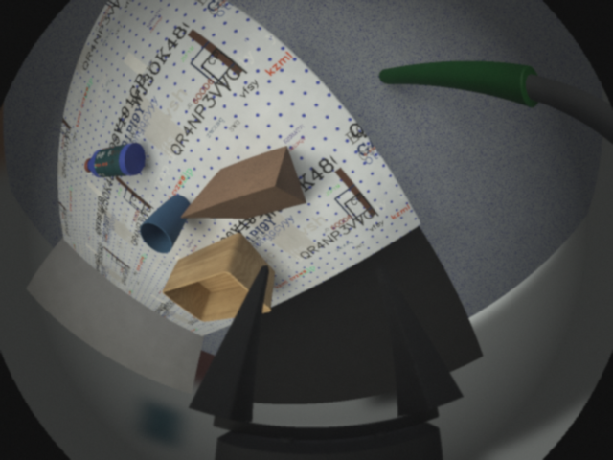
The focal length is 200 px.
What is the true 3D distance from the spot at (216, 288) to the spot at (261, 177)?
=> 41.8 cm
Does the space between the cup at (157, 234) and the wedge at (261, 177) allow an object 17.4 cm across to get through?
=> no
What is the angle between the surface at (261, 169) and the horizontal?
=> 90°
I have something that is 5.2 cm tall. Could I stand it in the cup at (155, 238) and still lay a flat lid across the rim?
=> yes
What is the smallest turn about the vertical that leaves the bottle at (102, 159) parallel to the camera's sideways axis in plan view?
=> 6°
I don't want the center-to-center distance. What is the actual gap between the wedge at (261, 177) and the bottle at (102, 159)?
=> 15.6 cm
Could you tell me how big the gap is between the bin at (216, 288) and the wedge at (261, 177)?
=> 3.9 cm
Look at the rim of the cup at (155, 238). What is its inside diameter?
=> 6.4 cm
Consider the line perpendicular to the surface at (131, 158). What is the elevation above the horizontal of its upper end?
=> 0°
